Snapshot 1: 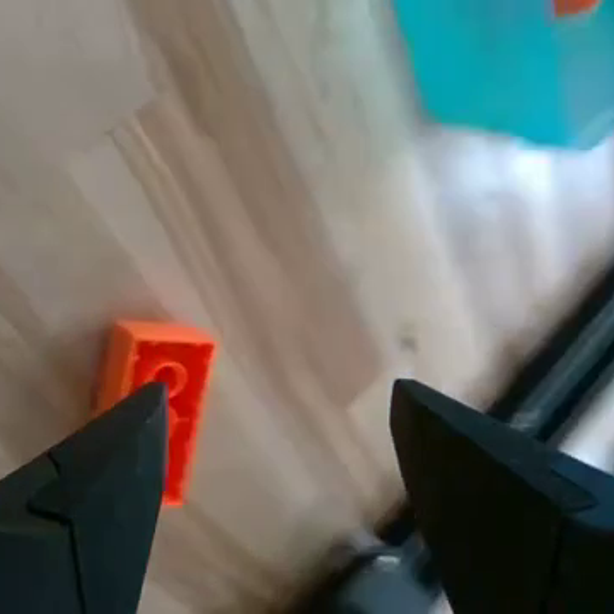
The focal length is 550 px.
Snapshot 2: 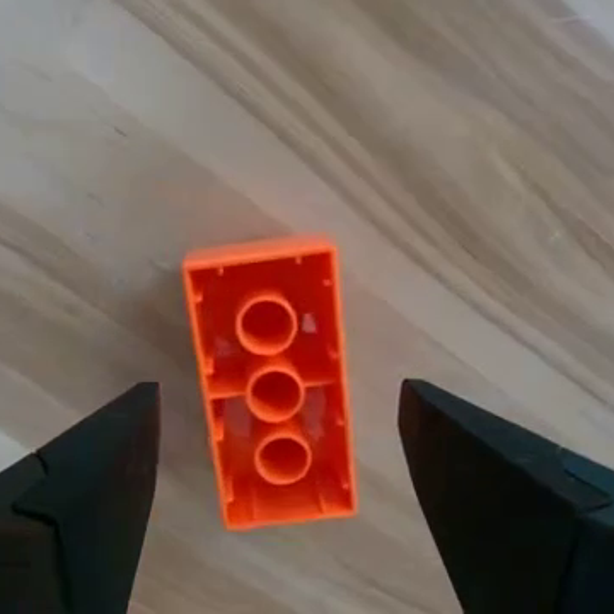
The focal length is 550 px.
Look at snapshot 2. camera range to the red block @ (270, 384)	4.9 in
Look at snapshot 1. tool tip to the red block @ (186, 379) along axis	3.0 in
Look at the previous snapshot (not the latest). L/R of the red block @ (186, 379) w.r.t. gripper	Left
